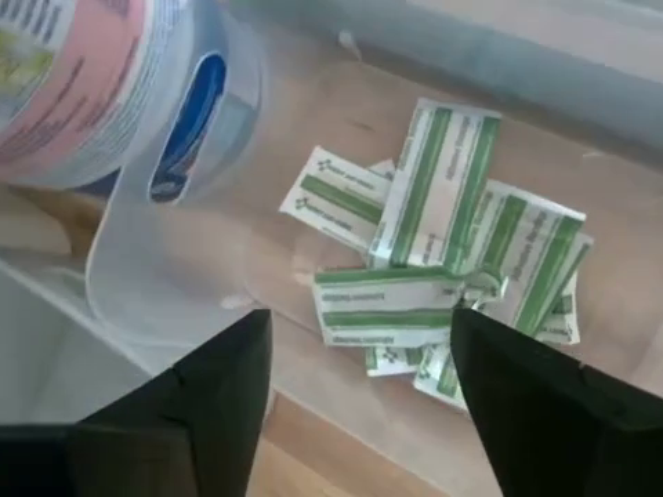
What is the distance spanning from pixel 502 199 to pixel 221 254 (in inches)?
5.17

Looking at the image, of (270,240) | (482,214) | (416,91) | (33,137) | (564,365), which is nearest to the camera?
(564,365)

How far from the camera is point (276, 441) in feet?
0.696

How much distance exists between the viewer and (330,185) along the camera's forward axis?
0.199 metres

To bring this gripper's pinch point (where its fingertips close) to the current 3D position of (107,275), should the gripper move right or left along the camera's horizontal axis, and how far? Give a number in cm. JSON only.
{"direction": "left", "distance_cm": 8.5}

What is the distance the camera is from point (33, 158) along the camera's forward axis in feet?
0.422

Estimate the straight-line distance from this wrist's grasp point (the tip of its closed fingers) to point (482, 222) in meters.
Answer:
0.083

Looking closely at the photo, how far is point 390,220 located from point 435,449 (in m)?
0.100

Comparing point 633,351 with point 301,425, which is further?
point 301,425

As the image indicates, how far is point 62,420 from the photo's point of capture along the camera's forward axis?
245 millimetres

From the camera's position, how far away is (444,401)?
191 mm

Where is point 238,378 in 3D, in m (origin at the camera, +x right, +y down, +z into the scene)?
(-0.016, 0.022, 0.077)

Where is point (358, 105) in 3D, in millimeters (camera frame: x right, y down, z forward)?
(12, -64, 201)

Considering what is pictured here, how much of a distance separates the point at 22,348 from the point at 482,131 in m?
0.246

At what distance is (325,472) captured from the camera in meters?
0.205

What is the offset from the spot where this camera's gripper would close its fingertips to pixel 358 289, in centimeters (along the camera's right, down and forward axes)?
(0.2, -0.1, 8.1)

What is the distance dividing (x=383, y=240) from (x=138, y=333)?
0.099 m

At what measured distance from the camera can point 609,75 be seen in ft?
0.491

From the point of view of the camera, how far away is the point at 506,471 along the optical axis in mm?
82

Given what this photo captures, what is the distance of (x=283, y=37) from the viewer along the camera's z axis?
201mm

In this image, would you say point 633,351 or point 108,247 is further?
point 633,351

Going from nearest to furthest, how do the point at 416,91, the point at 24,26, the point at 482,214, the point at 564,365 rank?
the point at 564,365 < the point at 24,26 < the point at 482,214 < the point at 416,91

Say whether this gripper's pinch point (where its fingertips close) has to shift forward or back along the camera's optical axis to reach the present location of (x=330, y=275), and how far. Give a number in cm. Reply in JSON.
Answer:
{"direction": "forward", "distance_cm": 8.4}

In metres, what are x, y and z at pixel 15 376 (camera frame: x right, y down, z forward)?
(-0.166, 0.067, 0.231)

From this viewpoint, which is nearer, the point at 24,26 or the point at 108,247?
the point at 24,26

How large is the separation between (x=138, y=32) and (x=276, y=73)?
0.288ft

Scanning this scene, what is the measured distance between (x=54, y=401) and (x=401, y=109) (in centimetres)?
24.1
